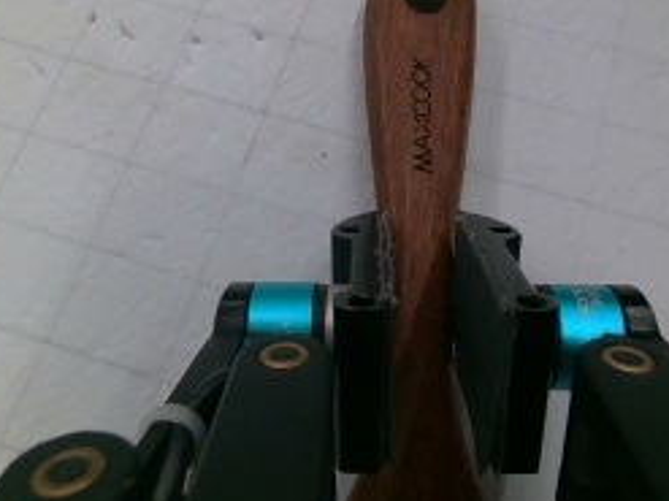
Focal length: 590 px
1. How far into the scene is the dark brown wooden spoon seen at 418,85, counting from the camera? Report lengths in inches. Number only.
4.0
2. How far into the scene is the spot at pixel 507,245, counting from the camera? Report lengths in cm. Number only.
8.6
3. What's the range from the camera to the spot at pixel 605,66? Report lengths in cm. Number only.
12.9
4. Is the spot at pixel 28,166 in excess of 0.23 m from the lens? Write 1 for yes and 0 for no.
0
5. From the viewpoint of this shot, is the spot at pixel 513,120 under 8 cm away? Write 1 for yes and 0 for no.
0
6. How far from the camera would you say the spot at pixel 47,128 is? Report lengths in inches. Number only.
5.1
